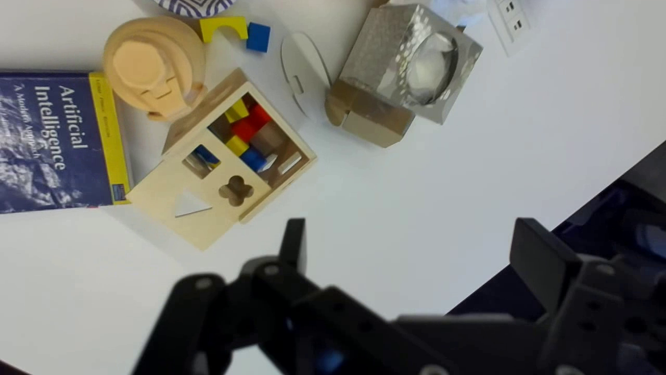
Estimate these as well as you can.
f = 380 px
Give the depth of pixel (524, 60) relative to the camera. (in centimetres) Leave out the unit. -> 67.4
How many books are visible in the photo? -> There is one book.
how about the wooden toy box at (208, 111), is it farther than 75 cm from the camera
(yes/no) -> no
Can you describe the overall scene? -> A white table seen from above holds a book, a wooden box with colored blocks inside, a peach-colored container and a shiny silver box-like object. A few loose blocks lie near the top, and a power strip is partly visible at the upper right. Black gripper parts show along the bottom.
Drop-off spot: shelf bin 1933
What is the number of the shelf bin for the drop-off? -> Bin 1933
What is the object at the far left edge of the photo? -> It is a dark blue book with a yellow strip.
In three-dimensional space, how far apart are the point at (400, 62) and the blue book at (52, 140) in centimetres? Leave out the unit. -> 44.3
